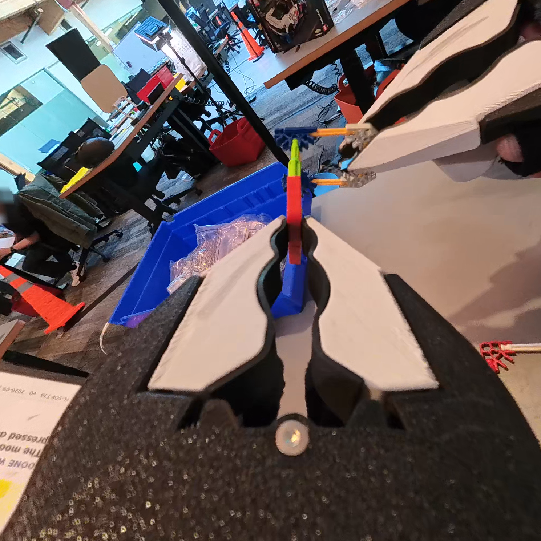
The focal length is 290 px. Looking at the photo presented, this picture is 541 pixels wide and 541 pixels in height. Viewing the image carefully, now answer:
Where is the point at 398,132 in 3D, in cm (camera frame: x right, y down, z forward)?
(6.2, -6.7, 13.2)

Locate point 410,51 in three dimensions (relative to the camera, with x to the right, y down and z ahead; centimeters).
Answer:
(104.7, -164.3, 198.9)

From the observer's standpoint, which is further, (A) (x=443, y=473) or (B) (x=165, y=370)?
(B) (x=165, y=370)

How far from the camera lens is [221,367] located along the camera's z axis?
0.230 feet

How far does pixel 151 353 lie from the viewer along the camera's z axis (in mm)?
75

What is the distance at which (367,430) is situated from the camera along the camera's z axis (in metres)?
0.053

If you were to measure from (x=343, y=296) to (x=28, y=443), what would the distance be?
0.248 meters

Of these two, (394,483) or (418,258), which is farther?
(418,258)

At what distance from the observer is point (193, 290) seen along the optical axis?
0.305ft

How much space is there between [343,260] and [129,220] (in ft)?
14.059

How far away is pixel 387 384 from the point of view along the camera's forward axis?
0.063 m

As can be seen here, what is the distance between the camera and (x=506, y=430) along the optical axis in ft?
0.176

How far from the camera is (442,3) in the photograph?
1.137 metres

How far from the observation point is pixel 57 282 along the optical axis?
421.9 cm

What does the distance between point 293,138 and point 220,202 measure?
1.235 ft

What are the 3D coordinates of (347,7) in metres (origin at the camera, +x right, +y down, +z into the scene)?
(0.343, -1.161, 1.184)

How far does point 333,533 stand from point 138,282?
1.709 feet

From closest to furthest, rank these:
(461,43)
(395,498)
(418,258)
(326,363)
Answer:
1. (395,498)
2. (326,363)
3. (461,43)
4. (418,258)

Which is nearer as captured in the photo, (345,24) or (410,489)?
(410,489)

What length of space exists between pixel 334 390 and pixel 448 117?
0.405ft

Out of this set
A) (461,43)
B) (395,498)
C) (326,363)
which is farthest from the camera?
(461,43)

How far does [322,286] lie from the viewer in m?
0.095

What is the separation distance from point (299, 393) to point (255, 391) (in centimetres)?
27.1
